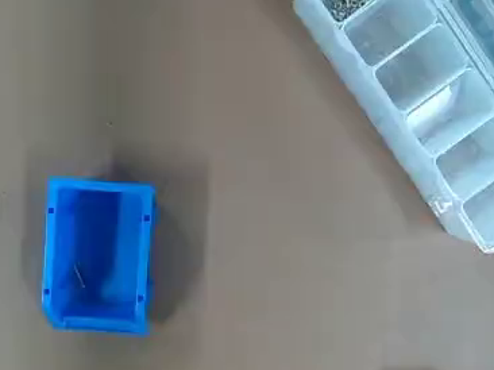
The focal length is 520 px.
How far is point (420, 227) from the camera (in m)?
0.640
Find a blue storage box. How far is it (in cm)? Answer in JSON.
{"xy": [97, 222], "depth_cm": 63.7}
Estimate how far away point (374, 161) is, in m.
0.635
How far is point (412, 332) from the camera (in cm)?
64.8
